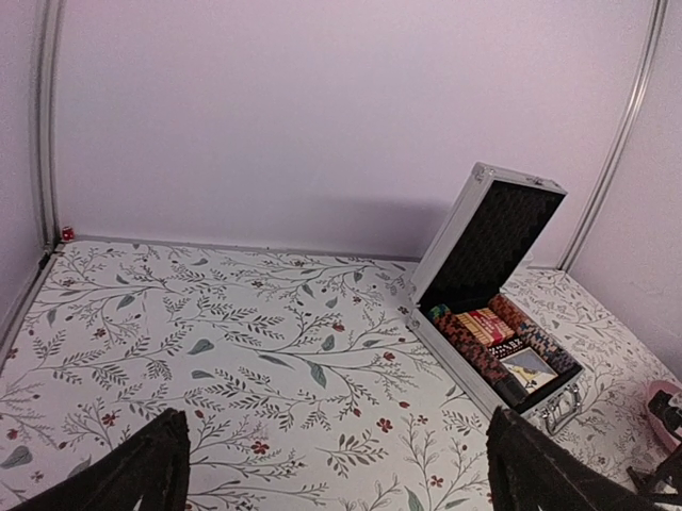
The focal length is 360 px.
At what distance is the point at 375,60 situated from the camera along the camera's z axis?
1.617 ft

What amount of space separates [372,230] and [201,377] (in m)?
0.412

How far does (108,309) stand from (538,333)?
1.911 ft

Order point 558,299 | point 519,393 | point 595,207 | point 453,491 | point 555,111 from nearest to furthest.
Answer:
point 453,491 → point 519,393 → point 555,111 → point 558,299 → point 595,207

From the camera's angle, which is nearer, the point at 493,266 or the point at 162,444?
the point at 162,444

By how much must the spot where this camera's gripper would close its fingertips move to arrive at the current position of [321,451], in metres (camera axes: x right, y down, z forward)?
(-0.015, 0.130, 0.200)

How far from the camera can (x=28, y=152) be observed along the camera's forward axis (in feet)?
1.213

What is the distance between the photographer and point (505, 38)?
0.522 m

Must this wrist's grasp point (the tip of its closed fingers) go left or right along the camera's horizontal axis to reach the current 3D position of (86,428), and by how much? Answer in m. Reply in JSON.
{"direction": "left", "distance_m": 0.217}

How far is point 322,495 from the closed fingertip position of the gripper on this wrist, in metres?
0.222

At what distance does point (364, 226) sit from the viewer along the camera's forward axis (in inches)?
25.34

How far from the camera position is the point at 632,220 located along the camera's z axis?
712mm

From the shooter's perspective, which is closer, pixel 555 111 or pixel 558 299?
pixel 555 111

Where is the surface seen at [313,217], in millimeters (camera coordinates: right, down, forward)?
(-39, -55, 605)

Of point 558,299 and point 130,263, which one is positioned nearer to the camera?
point 130,263

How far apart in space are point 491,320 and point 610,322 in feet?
1.397

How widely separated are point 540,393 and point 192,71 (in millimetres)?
619

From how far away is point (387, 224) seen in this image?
65.4 centimetres

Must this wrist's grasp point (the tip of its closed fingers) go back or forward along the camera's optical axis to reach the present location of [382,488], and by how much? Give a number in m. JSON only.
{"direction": "forward", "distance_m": 0.178}

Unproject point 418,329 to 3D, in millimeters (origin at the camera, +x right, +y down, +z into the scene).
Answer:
(109, 107, 476)

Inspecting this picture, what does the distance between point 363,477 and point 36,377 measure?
0.326 metres

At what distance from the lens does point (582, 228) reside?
33.04 inches

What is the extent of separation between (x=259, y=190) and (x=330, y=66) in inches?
8.56

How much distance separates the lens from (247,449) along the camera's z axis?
0.909 feet

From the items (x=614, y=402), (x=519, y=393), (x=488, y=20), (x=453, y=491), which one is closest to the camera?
(x=453, y=491)

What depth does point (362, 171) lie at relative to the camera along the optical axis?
58.7cm

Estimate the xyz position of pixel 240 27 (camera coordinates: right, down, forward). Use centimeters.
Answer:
(-13.1, -30.2, 41.7)
